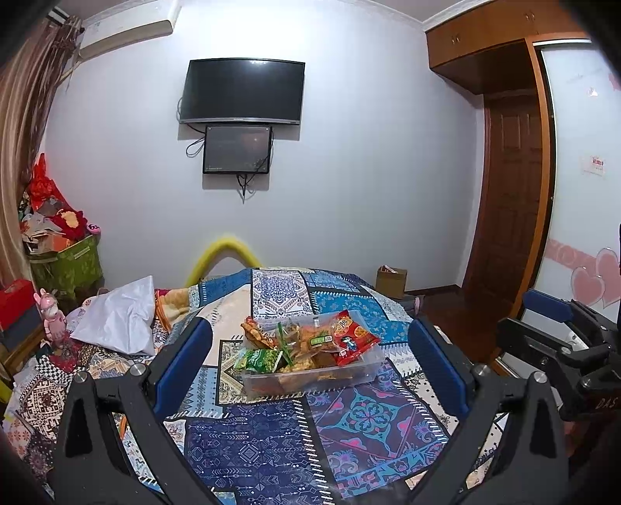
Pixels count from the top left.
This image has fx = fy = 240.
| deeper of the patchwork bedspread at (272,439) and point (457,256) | point (457,256) |
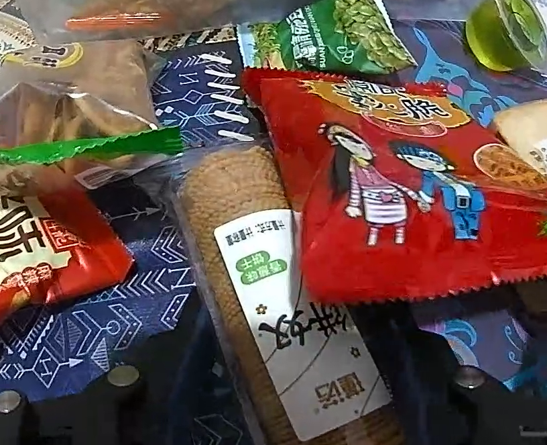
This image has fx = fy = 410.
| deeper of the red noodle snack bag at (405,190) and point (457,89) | point (457,89) |
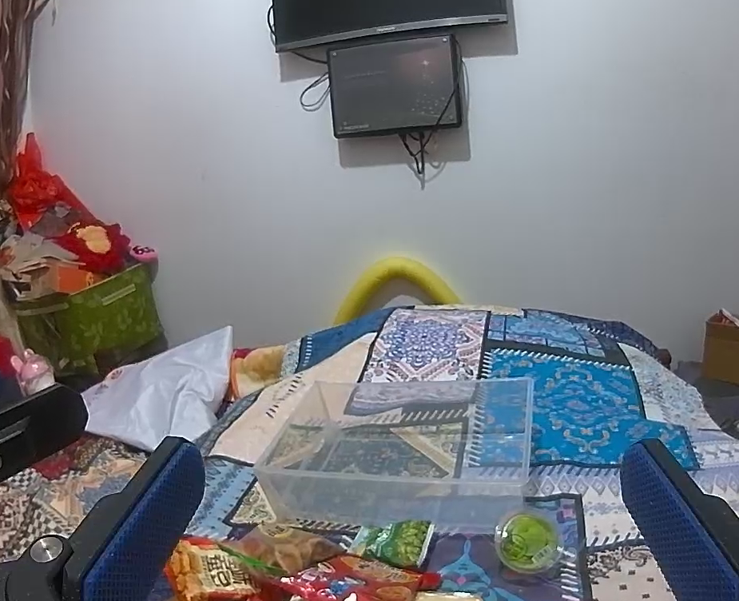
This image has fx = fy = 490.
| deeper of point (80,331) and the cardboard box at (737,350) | point (80,331) |
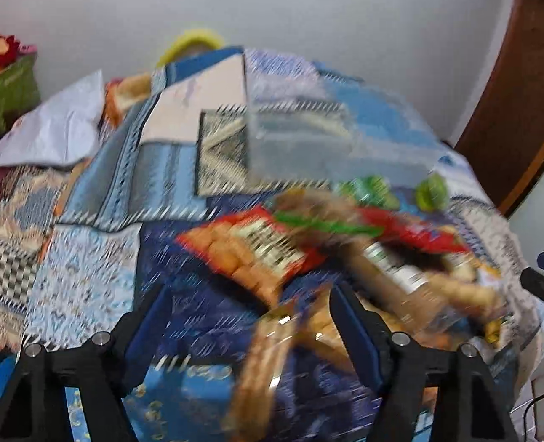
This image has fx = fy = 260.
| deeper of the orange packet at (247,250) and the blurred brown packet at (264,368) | the orange packet |
